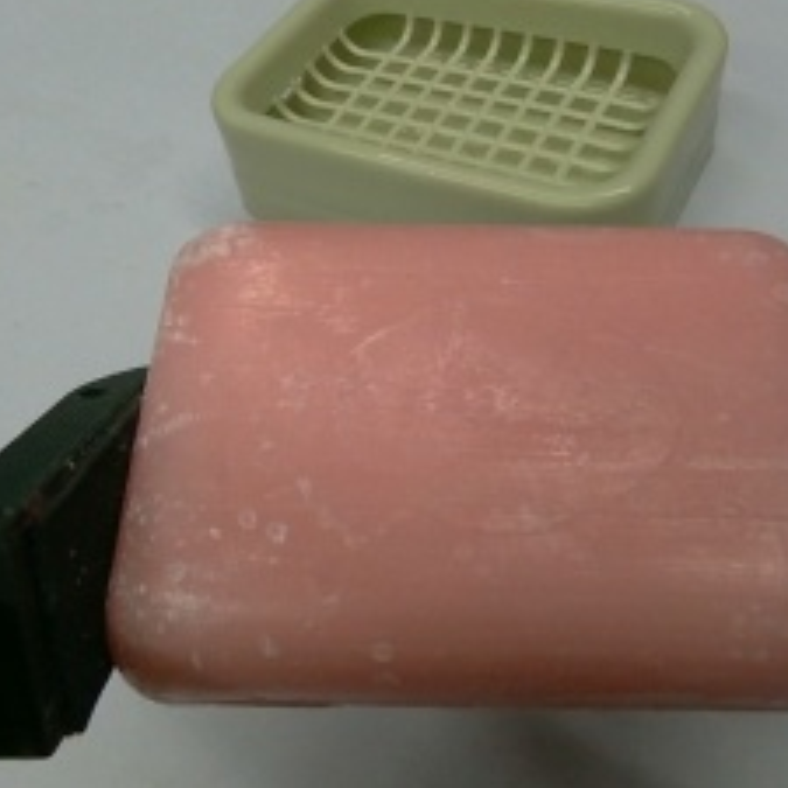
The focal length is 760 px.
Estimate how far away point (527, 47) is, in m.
0.218
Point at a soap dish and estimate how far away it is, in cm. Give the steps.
Pixel: (485, 92)
Opposite edges: (215, 92), (719, 92)
Apparent size = 719 − 215 = 504 px
Actual size ≈ 12.9 cm
Distance from the camera = focal length × actual size ÷ apparent size = 760 × 12.9 ÷ 504 = 19.5 cm
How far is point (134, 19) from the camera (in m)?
0.298
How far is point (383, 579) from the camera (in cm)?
6.7
